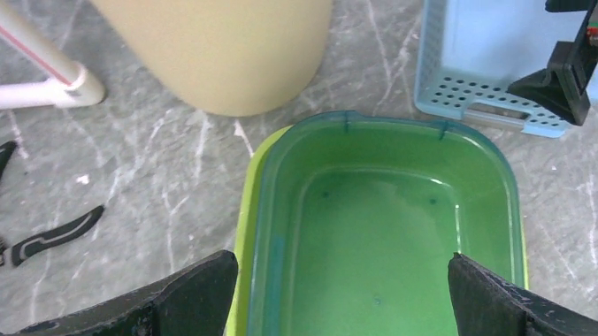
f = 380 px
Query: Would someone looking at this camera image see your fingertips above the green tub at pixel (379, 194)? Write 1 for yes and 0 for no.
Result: 0
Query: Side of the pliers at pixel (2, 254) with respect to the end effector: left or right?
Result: left
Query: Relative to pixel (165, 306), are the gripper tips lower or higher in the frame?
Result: higher
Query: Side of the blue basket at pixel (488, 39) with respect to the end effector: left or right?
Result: right
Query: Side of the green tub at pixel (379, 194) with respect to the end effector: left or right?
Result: right
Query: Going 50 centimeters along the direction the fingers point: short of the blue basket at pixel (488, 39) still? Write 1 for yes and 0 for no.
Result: 0
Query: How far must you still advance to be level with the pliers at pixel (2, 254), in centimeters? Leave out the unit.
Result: 13.1
